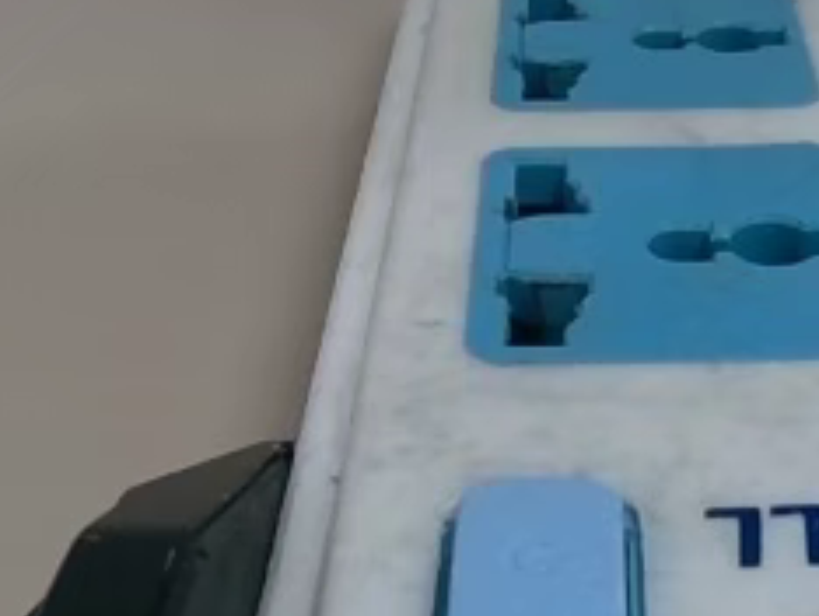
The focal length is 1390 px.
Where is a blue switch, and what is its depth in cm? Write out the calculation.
Pixel: (537, 603)
Endpoints: (435, 609), (642, 609)
Size in pixels = 642 - 435 = 207 px
Real size ≈ 1.2 cm
Distance = focal length × real size / size in pixels = 1390 × 1.2 / 207 = 8.1 cm
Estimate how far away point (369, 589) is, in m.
0.085
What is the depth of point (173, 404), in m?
0.164
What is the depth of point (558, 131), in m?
0.138
